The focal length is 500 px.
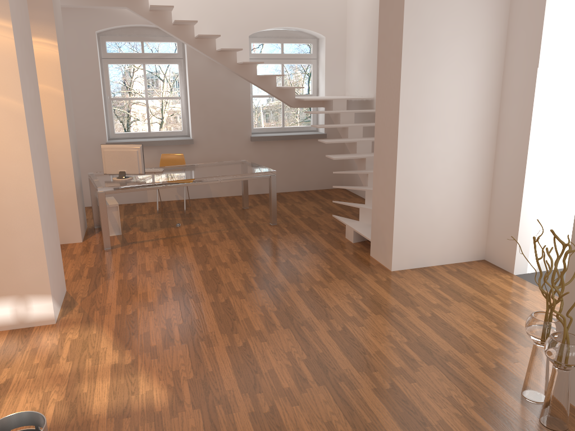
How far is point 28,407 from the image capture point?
3022mm

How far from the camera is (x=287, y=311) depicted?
13.9 feet

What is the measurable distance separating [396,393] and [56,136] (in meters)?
4.72

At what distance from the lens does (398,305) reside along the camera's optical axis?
434 cm

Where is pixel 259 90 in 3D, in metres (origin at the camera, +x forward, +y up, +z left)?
(10.29, 2.59, 0.57)

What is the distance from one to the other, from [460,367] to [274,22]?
634 cm

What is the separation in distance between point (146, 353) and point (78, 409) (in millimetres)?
676

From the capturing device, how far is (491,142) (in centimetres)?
506

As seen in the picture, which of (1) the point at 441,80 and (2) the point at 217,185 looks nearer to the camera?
(1) the point at 441,80

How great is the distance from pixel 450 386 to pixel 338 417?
80 centimetres

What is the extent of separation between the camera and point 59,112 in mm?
5705

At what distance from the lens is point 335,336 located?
12.5 ft

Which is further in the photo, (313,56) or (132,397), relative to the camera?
(313,56)

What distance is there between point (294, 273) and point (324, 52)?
187 inches

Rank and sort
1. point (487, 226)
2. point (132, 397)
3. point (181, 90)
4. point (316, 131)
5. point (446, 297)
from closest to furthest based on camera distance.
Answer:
1. point (132, 397)
2. point (446, 297)
3. point (487, 226)
4. point (181, 90)
5. point (316, 131)

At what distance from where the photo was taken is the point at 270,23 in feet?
26.2

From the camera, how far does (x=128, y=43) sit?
9372 mm

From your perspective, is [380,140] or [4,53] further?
[380,140]

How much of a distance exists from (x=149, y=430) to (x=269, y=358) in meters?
0.99

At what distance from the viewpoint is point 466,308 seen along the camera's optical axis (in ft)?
14.0

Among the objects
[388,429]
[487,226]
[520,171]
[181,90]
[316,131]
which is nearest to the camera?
[388,429]

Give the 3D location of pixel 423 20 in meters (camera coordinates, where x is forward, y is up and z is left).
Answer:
(4.53, 1.78, -1.24)

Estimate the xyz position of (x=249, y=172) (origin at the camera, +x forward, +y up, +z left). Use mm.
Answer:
(6480, 559, 501)
